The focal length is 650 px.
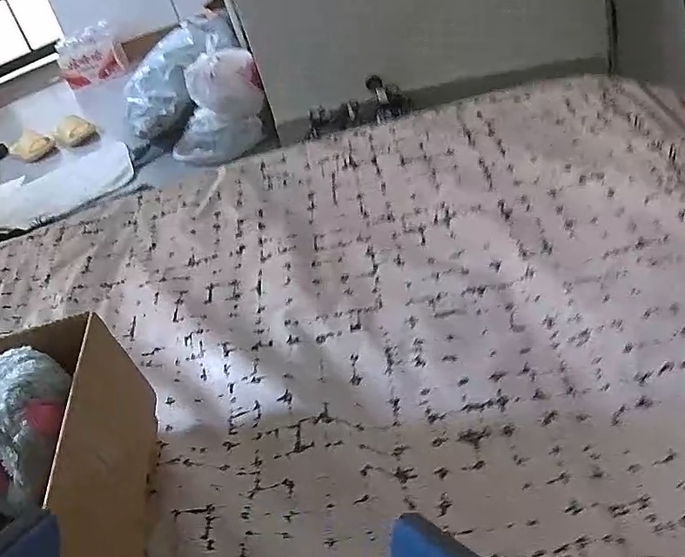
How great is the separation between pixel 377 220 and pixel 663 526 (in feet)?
1.093

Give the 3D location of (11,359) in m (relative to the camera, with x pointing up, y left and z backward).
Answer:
(-0.042, 0.182, -0.325)

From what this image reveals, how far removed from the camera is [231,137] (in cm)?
162.9

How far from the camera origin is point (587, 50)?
159.9 centimetres

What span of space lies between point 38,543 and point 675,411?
0.342 meters

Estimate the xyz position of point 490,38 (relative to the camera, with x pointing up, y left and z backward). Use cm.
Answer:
(61.4, -39.3, -156.2)

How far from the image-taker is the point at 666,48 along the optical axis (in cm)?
132.3

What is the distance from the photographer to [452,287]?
0.457 metres

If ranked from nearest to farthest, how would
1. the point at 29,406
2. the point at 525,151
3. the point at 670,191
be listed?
the point at 29,406
the point at 670,191
the point at 525,151

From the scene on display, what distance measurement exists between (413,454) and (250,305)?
187mm

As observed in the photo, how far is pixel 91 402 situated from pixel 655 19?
1.508m

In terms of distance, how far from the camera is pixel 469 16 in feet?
4.997

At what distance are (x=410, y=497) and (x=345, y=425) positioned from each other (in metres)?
0.064

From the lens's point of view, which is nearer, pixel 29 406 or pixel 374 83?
pixel 29 406

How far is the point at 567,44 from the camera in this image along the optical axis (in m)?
1.587

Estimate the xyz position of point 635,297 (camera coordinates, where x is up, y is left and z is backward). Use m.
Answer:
(-0.007, -0.195, -0.401)

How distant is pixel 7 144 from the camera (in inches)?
88.23

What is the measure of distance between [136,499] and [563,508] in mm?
228

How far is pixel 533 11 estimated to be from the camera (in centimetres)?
152.6

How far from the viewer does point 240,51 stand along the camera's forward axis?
5.204 ft

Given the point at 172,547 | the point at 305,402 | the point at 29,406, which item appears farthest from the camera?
the point at 305,402

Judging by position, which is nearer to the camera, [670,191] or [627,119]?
[670,191]

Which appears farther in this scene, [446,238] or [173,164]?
[173,164]
